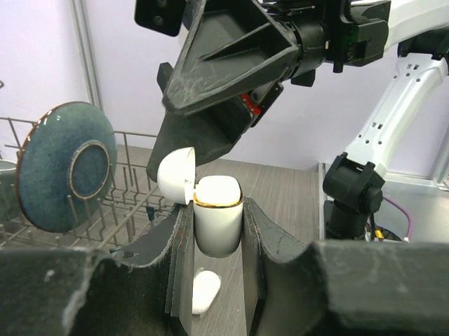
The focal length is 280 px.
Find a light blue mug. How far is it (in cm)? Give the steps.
Pixel: (10, 210)
Edges: (10, 161), (10, 220)
Size in pixels = 220 − 161 = 59 px
Actual size ≈ 10.3 cm
Distance from the camera = focal length × actual size ÷ size in pixels = 280 × 10.3 ÷ 59 = 48.9 cm
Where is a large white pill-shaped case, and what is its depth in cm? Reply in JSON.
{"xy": [217, 195], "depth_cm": 11.5}
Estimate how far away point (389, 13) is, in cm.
28.3
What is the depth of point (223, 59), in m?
0.15
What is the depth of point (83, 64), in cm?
81.0
